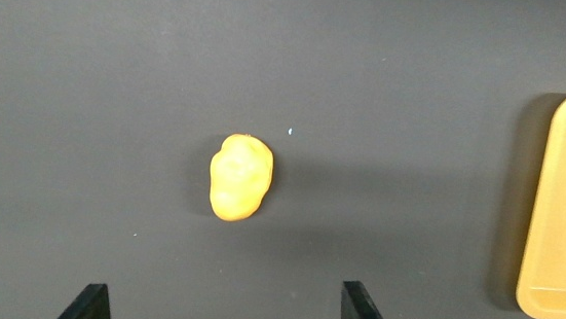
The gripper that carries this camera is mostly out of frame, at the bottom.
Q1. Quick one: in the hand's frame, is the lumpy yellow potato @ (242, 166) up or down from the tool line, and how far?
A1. Up by 3 cm

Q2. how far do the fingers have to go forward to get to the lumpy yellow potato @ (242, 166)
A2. About 24 cm

